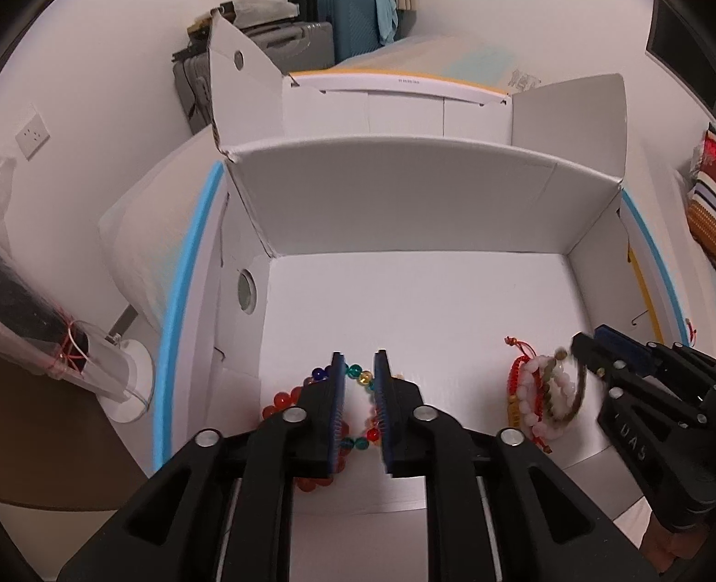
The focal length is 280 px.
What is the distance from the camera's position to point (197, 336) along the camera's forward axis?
0.12 meters

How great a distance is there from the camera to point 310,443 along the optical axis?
0.221 feet

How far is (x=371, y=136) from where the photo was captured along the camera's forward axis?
154mm

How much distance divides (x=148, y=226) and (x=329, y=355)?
0.28m

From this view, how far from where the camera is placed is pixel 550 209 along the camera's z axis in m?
0.20

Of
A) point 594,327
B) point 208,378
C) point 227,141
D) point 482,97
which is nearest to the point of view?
point 208,378

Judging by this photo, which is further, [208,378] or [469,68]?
[469,68]

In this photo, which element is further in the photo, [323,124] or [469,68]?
[469,68]

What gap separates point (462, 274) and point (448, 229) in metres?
0.05

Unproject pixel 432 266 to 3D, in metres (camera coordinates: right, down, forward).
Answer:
(0.069, -0.022, 0.254)

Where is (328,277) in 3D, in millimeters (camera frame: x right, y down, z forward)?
(-26, -12, 248)

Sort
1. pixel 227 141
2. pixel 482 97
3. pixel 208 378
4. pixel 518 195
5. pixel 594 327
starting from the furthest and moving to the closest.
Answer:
pixel 482 97
pixel 594 327
pixel 518 195
pixel 227 141
pixel 208 378

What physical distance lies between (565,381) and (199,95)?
882mm

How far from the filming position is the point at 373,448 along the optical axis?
0.18 meters

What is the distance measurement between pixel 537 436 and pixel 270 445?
0.22 m

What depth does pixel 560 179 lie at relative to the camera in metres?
0.17

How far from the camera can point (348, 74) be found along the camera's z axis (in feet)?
1.00

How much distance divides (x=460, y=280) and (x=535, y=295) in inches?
3.29

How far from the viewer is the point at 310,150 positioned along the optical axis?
159mm

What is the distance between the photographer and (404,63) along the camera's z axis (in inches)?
24.18

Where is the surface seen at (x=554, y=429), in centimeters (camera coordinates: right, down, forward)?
(17.0, 11.8, 17.7)

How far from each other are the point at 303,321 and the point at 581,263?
297 millimetres

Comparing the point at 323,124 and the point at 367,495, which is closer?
the point at 367,495
